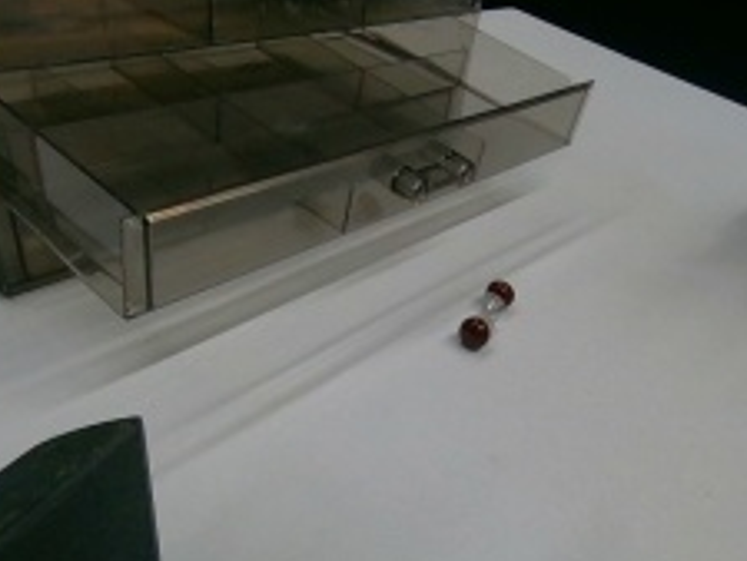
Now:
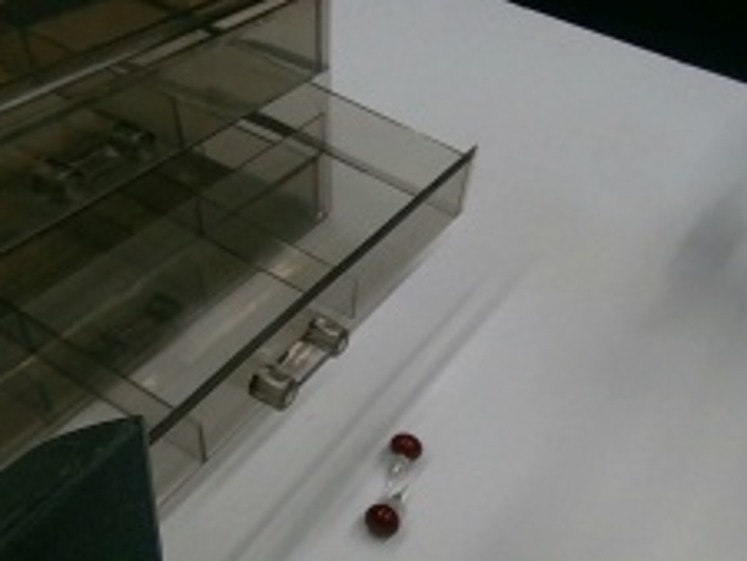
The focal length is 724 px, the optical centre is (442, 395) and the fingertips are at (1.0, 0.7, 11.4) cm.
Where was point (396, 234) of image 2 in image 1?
[521, 118]
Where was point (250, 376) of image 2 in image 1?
[390, 176]
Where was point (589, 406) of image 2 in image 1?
[657, 309]
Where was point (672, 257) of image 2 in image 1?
[730, 229]
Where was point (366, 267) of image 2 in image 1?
[494, 135]
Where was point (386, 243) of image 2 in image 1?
[512, 121]
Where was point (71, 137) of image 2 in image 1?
out of view
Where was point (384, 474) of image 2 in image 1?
[478, 309]
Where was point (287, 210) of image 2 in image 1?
[425, 113]
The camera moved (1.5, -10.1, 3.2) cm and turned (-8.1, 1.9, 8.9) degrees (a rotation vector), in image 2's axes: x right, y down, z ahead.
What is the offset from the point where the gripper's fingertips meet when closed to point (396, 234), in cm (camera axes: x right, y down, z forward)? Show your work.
Match in image 1: (521, 118)
Lens distortion: small
Corrected for the turn = (521, 118) rotated by (8.1, -1.9, -8.9) degrees = (446, -14)
Parallax in y = -14 - 234 = -248 px
Pixels from centre = -14 - 395 = -409 px
Depth = (focal length × move down - pixels from centre × move ahead) / parallax = (724 × (-10.1) - (-409) × 3.2) / (-248) = (-7312.4 - (-1308.8)) / (-248) = -6003.6 / (-248) = 24.2 cm
Right of the camera = (x - centre x) × depth / focal length = (396 - 442) × 24.2 / 724 = -1.5 cm
Down from the camera = (y - centre y) × depth / focal length = (234 - 395) × 24.2 / 724 = -5.4 cm
Offset = (right, down, depth) - fingertips = (-1.5, -5.4, 24.2) - (1.0, 0.7, 11.4) = (-2.5, -6.1, 12.8) cm
Between the fingers? no
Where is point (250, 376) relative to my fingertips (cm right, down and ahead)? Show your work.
Match in image 1: (390, 176)
Lens distortion: small
Corrected for the turn = (390, 176) rotated by (8.1, -1.9, -8.9) degrees = (319, 71)
Parallax in y = 71 - 376 = -305 px
Pixels from centre = 71 - 395 = -324 px
Depth = (focal length × move down - pixels from centre × move ahead) / parallax = (724 × (-10.1) - (-324) × 3.2) / (-305) = (-7312.4 - (-1036.8)) / (-305) = -6275.6 / (-305) = 20.6 cm
Right of the camera = (x - centre x) × depth / focal length = (250 - 442) × 20.6 / 724 = -5.5 cm
Down from the camera = (y - centre y) × depth / focal length = (376 - 395) × 20.6 / 724 = -0.5 cm
Offset = (right, down, depth) - fingertips = (-5.5, -0.5, 20.6) - (1.0, 0.7, 11.4) = (-6.5, -1.2, 9.2) cm
Between the fingers? no
